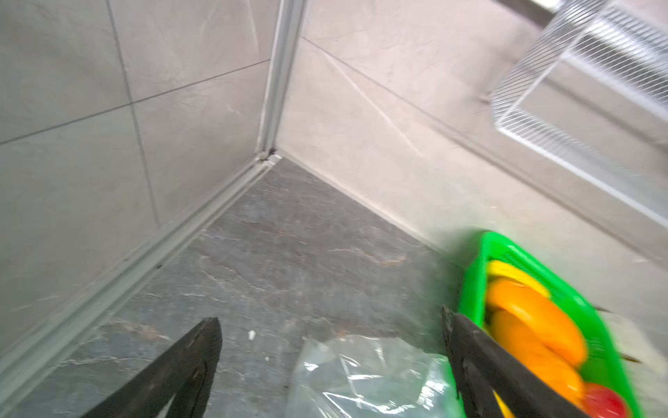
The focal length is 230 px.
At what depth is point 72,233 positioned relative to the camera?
25.5 centimetres

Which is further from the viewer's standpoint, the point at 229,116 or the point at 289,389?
the point at 229,116

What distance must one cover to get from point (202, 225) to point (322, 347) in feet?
0.827

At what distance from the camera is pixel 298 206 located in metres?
0.467

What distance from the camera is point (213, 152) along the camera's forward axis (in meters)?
0.415

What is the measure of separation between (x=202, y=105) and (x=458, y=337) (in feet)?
1.306

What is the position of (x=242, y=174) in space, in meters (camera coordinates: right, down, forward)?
(-0.185, -0.048, 0.475)

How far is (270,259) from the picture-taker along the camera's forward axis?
0.377m

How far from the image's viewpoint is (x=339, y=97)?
0.463 metres

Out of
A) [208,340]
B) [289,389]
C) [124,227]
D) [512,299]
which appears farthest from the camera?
[512,299]

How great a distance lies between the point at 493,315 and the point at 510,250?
15.3cm

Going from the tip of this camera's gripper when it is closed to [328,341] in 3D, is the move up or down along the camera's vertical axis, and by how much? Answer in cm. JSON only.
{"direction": "down", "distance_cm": 13.7}

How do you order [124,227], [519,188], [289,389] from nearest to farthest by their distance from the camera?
[289,389]
[124,227]
[519,188]

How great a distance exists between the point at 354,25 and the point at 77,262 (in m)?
0.493

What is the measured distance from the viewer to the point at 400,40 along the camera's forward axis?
0.380 m

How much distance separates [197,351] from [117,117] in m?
0.273

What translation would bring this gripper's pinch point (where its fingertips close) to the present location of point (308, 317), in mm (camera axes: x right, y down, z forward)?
(-36, 111, 246)

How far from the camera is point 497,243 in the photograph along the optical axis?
45.9 cm

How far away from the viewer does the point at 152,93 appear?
0.268 m

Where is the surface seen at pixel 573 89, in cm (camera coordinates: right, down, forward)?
(34.8, -14.9, 33.8)

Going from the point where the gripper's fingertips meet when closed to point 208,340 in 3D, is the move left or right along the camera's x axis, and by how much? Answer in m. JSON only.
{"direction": "left", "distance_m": 0.048}

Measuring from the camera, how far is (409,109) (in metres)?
0.433

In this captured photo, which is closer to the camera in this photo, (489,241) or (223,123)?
(223,123)

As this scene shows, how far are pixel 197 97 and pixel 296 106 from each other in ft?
0.702

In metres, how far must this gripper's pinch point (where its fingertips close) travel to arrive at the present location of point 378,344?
0.306

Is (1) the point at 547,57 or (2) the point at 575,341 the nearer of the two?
(1) the point at 547,57

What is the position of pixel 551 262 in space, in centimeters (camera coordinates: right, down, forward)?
(46.6, 12.5, 49.9)
